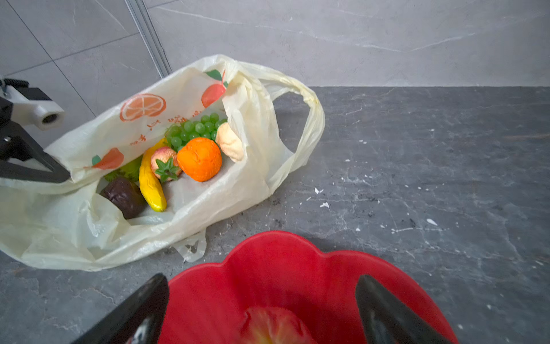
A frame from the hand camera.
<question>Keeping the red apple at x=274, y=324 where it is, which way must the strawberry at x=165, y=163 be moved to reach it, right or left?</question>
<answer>Right.</answer>
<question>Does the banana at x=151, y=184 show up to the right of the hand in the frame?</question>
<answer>No.</answer>
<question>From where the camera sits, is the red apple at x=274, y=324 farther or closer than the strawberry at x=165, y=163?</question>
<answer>Closer.</answer>
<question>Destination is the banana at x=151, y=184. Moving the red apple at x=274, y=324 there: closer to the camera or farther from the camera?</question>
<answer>Farther.</answer>
